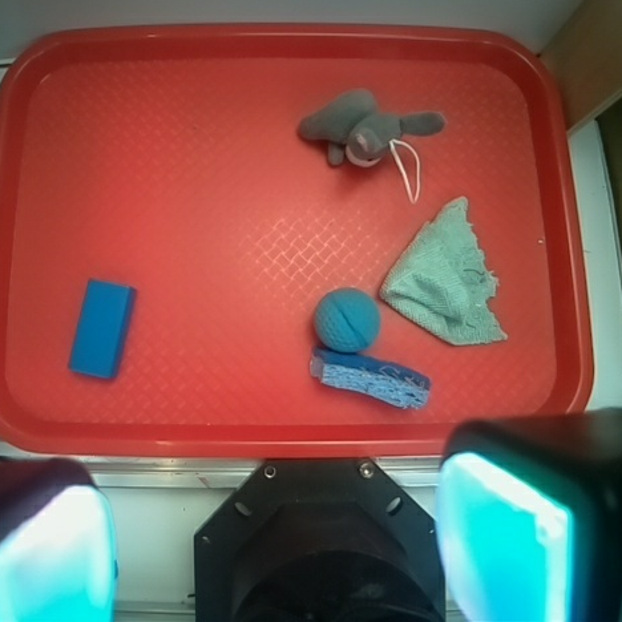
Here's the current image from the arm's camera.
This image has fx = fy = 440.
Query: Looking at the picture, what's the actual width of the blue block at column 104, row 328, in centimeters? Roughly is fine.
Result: 3 centimeters.
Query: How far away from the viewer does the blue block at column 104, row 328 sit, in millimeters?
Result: 284 millimeters.
